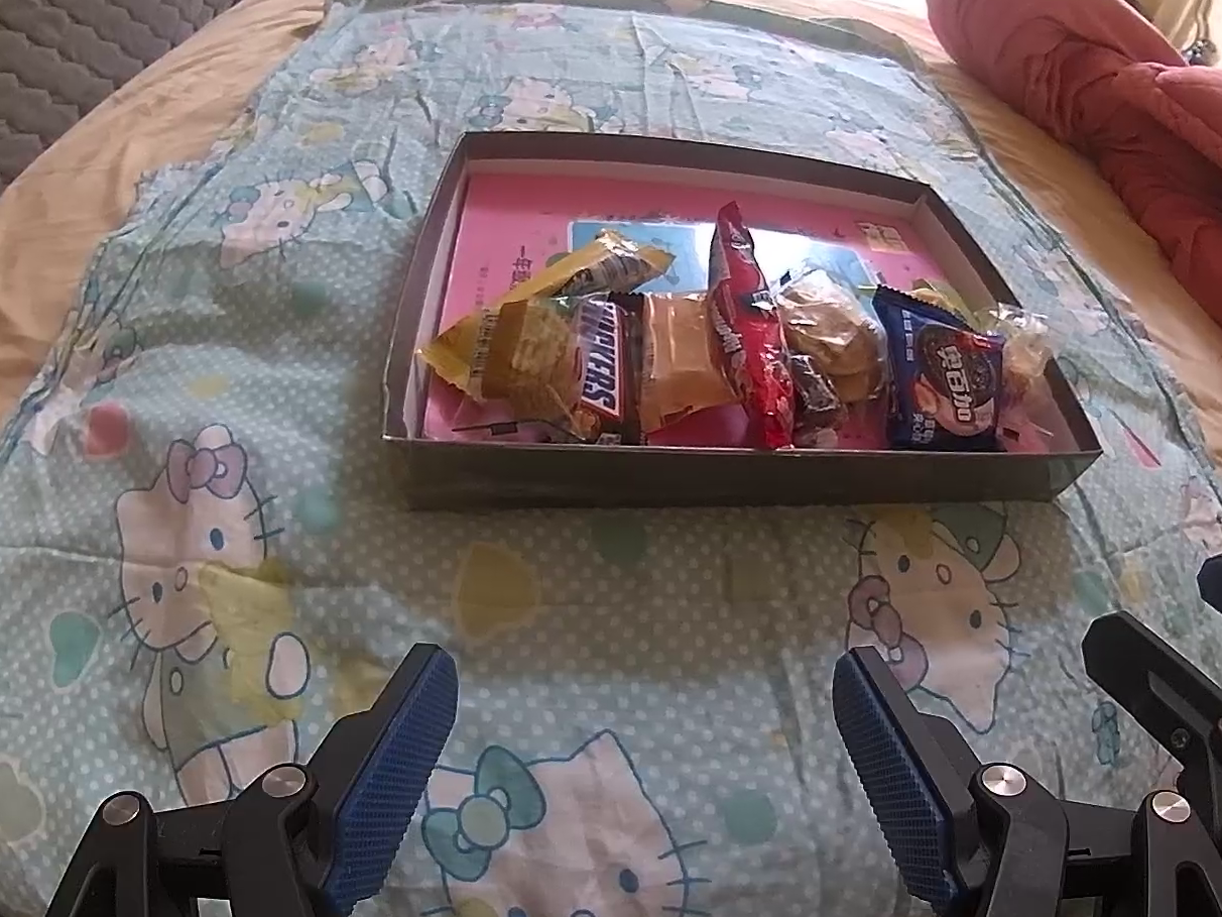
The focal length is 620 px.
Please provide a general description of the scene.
A shallow, dark-sided box containing assorted wrapped snacks rests on a pale blue-green cloth printed with cartoon cats. The cloth is spread over a bed with orange-toned bedding, and a reddish cover lies bunched to one side. Black gripper fingers with blue textured pads are visible in the foreground.
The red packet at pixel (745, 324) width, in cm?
~2.5 cm.
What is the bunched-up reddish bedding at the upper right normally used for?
Keeping a person warm in bed.
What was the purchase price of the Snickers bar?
The photo cannot show its price.
